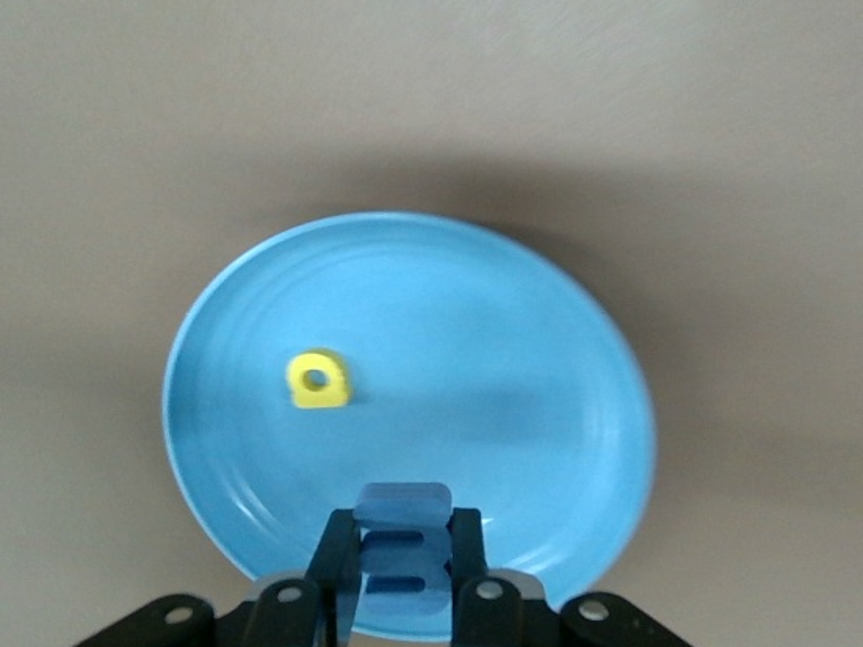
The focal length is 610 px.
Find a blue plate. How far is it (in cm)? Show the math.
Pixel: (497, 384)
Edge pixels: (166, 380), (651, 425)
Apparent size = √((651 − 166)² + (425 − 380)²) = 487 px
Physical size ≈ 19.2 cm
Depth = focal length × physical size / apparent size = 610 × 19.2 / 487 = 24.0 cm
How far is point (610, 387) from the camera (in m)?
0.234
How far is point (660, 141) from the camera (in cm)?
21.7
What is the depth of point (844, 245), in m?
0.221
